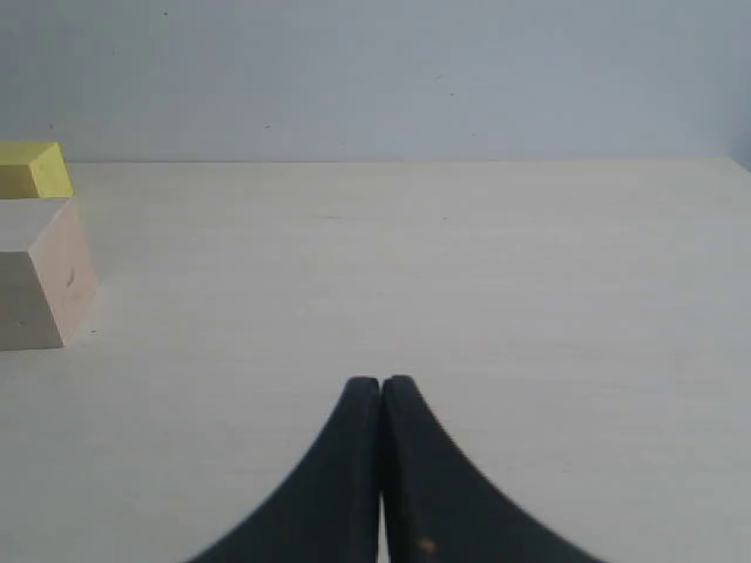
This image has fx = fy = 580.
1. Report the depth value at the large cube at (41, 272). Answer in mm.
The depth is 380 millimetres.
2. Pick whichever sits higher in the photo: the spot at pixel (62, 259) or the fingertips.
In the photo, the spot at pixel (62, 259) appears higher than the fingertips.
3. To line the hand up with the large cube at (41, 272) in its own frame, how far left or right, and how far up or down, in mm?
It's 215 millimetres left and 67 millimetres down.
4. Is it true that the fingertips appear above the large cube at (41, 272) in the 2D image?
No.
